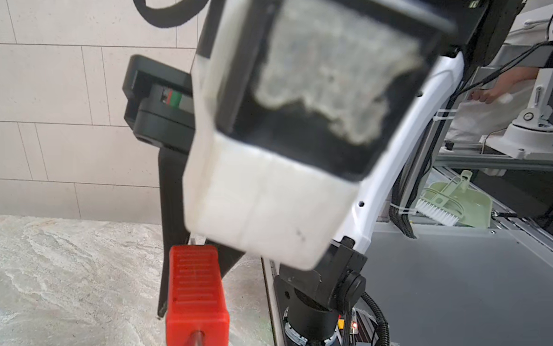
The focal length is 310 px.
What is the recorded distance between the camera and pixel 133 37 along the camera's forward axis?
0.559 meters

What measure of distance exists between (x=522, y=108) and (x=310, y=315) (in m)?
1.142

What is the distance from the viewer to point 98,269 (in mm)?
462

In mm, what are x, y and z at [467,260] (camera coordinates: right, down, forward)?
(334, 157, 663)

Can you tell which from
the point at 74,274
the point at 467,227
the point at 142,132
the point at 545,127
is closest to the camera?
the point at 142,132

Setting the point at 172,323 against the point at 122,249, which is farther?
the point at 122,249

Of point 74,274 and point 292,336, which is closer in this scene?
point 292,336

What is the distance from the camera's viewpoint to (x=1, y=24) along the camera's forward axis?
0.507 m

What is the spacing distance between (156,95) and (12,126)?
66.4 cm

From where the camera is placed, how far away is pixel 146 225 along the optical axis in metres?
0.600

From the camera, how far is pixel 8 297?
1.222ft

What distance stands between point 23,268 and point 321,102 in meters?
0.591

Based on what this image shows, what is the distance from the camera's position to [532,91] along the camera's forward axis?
1231 millimetres

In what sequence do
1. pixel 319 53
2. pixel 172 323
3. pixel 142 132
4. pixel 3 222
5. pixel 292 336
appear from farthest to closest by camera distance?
pixel 3 222 > pixel 292 336 > pixel 142 132 > pixel 172 323 > pixel 319 53

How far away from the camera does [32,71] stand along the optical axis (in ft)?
1.771

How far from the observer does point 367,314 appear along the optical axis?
0.483 metres

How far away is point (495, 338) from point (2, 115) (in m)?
0.919

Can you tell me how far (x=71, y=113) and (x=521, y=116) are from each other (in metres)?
1.265

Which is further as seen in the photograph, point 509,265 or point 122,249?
point 509,265

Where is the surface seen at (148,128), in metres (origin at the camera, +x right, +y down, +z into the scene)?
(-0.052, -0.017, 0.122)

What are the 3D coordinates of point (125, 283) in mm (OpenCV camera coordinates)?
(-241, 165, 447)

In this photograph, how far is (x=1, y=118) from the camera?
1.813 ft

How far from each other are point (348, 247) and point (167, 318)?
0.282 metres
